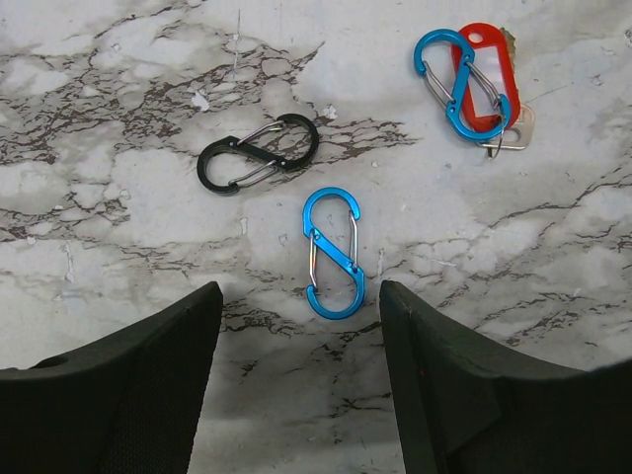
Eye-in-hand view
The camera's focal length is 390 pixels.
Operator: With y growing downward, would a filter keeping objects whose y is greater than the y of the red tag at (486, 39) keep the black clip at (231, 143)?
[a] no
[b] yes
Robot: [b] yes
Operator: In a mirror-image copy of the picture, is the red tag at (486, 39) farther right than the blue clip at (319, 241)?
[a] yes
[b] no
Robot: [b] no
Operator: Imagine wiping the image blank with a sideways stroke beginning at the right border. Does the red tag at (486, 39) vanish ahead of the centre point?
[a] yes
[b] no
Robot: [a] yes
Operator: If this photo were flipped upside down, would the black clip at (231, 143) appear below the blue clip at (319, 241)?
[a] yes
[b] no
Robot: [a] yes
